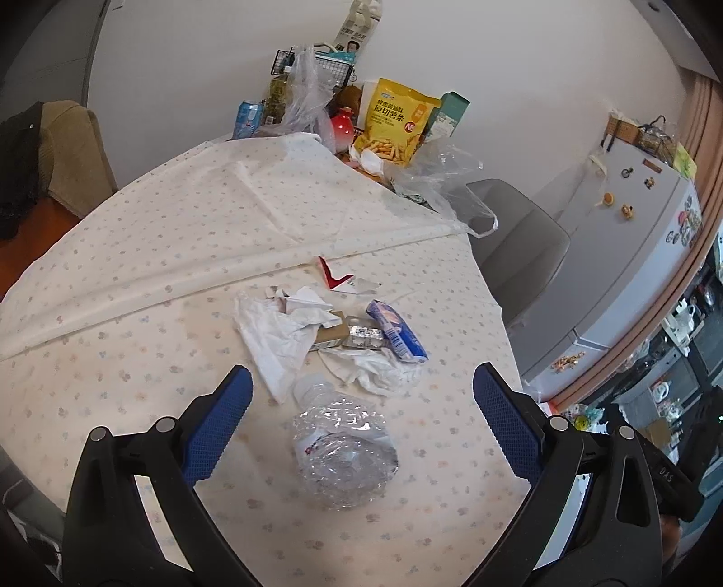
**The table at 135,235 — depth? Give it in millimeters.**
~263 millimeters

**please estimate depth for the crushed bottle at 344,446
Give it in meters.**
~0.16 meters

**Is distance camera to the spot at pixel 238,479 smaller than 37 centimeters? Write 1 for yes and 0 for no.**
1

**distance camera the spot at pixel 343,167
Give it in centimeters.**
~56 centimeters

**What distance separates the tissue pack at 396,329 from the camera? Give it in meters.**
~0.26 meters

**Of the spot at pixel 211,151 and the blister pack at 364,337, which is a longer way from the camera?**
The spot at pixel 211,151

